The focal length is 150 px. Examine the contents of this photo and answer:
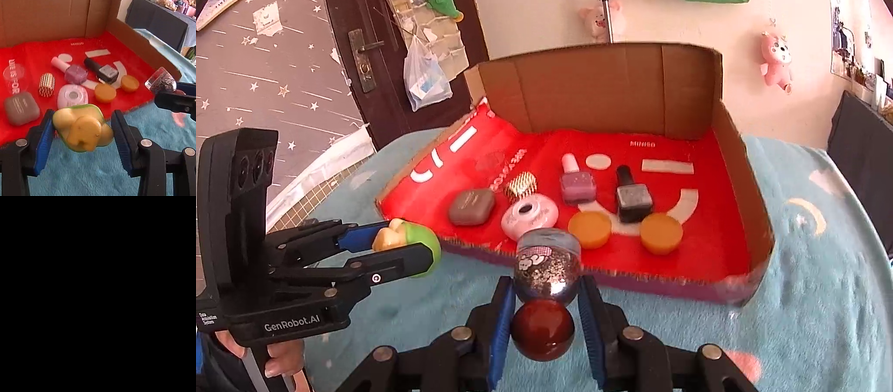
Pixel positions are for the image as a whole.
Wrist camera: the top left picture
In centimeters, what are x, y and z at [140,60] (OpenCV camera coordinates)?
(10.0, -8.4, 33.3)

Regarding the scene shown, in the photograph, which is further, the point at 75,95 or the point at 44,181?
the point at 75,95

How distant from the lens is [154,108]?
0.280 m

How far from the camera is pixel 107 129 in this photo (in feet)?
0.363

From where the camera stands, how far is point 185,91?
16.3 centimetres

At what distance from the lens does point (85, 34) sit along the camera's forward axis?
0.384m

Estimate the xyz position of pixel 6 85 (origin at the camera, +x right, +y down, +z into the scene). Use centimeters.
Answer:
(-15.9, -1.7, 23.1)

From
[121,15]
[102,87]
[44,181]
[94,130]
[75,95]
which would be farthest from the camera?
[121,15]

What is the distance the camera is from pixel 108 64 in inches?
13.44

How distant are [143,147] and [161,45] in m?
0.516

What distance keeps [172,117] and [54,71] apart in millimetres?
247

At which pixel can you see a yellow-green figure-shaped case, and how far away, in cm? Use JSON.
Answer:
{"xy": [83, 129], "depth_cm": 10.0}

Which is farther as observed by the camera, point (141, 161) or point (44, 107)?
point (44, 107)

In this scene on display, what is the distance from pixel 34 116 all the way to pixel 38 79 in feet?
0.276

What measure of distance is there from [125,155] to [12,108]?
16.8 cm

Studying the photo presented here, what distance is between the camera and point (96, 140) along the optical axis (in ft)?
0.334

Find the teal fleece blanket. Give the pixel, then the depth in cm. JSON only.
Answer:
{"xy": [84, 176], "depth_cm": 17.4}

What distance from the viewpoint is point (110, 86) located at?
0.867 ft

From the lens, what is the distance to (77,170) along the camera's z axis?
0.178m
